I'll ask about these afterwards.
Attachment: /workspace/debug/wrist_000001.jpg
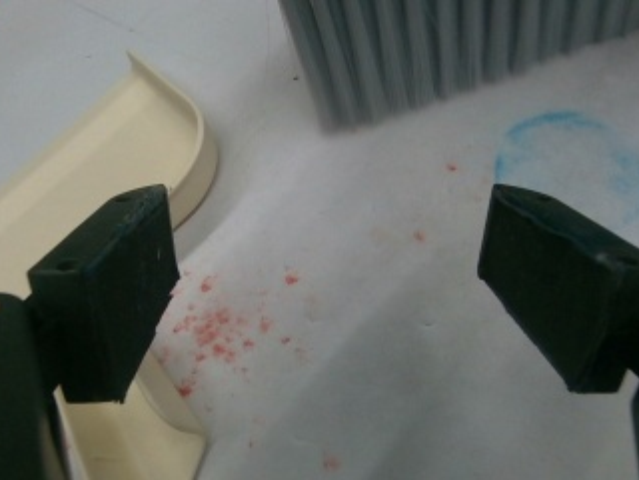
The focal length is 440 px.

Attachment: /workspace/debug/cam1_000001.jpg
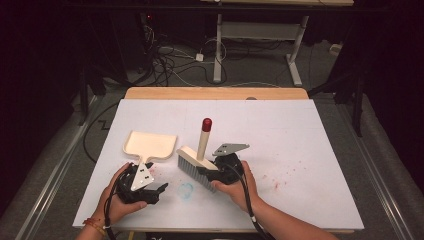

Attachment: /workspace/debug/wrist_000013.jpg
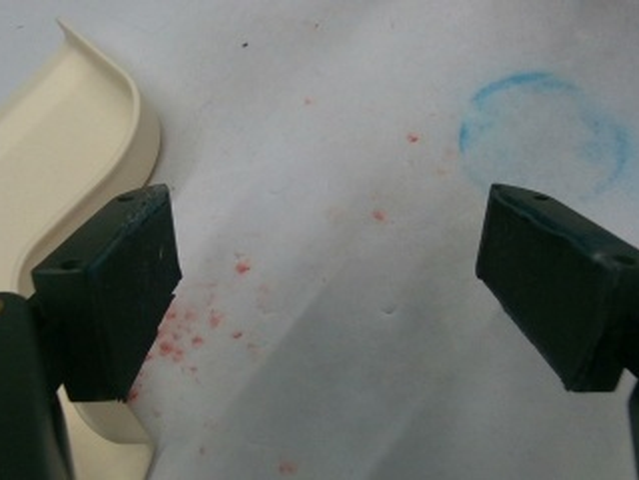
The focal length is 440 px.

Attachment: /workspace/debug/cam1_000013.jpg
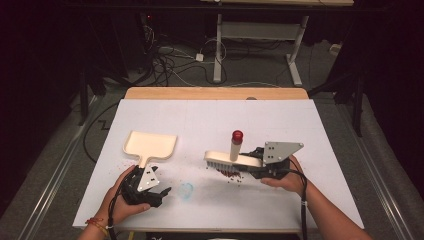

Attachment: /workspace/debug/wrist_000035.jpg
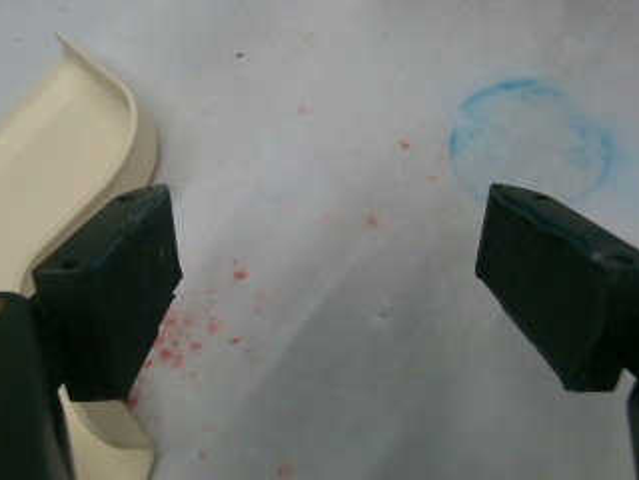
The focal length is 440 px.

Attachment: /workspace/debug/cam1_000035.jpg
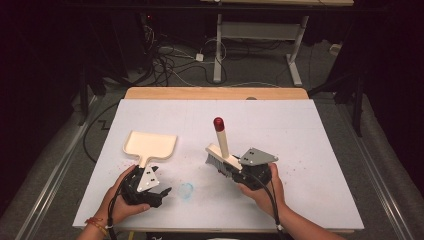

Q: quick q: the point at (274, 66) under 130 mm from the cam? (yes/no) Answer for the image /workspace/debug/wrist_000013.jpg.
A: No
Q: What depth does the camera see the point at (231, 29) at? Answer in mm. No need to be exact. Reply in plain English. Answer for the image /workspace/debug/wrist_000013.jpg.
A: 183 mm.
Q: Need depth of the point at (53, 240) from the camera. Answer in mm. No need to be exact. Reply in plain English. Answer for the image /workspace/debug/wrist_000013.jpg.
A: It's 134 mm away.
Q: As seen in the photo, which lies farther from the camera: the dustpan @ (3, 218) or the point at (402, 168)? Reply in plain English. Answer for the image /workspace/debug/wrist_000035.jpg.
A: the dustpan @ (3, 218)
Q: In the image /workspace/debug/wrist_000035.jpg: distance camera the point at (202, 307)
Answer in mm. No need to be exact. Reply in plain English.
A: Its depth is about 139 mm.
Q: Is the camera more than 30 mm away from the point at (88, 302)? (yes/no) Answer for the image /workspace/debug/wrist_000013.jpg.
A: Yes
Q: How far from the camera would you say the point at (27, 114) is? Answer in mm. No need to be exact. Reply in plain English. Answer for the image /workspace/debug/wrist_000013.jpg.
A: It's about 188 mm away.
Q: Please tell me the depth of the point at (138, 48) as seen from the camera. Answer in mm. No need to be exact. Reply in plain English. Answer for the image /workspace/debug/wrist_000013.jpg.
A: Maybe 192 mm.
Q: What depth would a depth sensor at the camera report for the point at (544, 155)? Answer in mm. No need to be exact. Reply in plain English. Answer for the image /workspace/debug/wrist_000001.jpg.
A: Roughly 149 mm.
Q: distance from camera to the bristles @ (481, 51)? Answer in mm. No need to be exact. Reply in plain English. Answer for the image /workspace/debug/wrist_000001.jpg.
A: It's about 162 mm away.
